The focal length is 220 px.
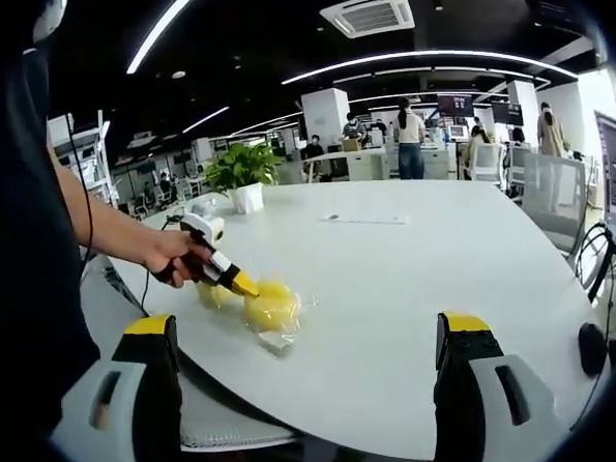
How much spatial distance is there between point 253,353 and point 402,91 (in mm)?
6373

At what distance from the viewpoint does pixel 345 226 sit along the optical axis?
0.670 m

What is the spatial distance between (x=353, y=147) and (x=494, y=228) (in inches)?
139.50

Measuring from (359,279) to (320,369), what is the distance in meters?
0.207

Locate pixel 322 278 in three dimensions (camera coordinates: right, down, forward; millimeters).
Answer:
(29, 95, 432)

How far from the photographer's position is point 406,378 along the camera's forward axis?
19.2cm

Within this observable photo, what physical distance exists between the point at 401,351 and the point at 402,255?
25.8 cm

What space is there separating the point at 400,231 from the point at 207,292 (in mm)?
501

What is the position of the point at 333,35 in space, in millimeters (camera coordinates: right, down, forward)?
(410, -3013, 2353)

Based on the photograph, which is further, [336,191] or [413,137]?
[413,137]

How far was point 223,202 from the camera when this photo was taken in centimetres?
143.8

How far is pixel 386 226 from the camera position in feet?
2.021

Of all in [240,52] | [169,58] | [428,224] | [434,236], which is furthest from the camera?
[240,52]

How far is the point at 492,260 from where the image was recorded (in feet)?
1.116

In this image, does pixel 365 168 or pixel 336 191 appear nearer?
pixel 336 191

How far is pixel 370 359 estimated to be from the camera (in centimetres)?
23.4

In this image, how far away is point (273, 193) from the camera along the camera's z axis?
4.607 feet

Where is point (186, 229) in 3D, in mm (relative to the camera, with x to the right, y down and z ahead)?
(-207, -1, 334)

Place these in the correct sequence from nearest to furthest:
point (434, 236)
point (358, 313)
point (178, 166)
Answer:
point (358, 313) → point (434, 236) → point (178, 166)

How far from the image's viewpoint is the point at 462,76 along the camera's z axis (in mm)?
3209

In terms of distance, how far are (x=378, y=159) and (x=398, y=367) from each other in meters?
3.335

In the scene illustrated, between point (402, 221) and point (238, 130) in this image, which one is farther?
point (238, 130)

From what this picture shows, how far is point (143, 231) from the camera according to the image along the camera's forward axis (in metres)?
0.272
